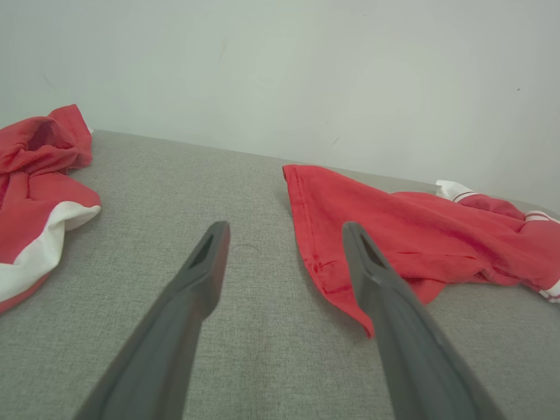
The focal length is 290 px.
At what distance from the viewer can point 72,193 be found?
236 millimetres

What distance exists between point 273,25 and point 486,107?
514 millimetres

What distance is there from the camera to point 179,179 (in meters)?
0.321

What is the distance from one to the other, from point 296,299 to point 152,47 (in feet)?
1.768

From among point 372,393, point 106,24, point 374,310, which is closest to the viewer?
point 374,310

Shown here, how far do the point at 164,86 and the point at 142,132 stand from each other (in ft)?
0.350

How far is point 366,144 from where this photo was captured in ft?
2.176

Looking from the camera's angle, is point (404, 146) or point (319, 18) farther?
point (404, 146)

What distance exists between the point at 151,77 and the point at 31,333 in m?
0.517

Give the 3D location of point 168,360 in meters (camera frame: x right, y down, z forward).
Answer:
(-0.024, 0.033, 0.059)

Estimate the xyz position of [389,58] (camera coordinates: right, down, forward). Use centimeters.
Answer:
(22.0, -30.6, 57.5)

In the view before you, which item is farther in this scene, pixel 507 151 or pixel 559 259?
pixel 507 151

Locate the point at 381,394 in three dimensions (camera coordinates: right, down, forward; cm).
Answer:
(6.5, 11.8, 17.2)

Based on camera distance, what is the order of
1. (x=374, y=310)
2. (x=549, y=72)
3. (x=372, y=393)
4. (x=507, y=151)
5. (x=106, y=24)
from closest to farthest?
(x=374, y=310)
(x=372, y=393)
(x=106, y=24)
(x=549, y=72)
(x=507, y=151)

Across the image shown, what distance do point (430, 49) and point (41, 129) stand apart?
2.185 feet

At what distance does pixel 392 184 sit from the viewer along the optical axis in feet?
1.522

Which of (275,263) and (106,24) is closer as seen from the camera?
(275,263)

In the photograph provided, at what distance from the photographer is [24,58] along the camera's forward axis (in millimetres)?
499

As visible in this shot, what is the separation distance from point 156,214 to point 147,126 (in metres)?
0.406

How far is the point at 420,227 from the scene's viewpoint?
0.275 m

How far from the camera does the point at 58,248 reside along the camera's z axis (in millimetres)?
186

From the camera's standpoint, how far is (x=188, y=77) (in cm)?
55.1

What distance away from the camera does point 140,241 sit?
230 mm
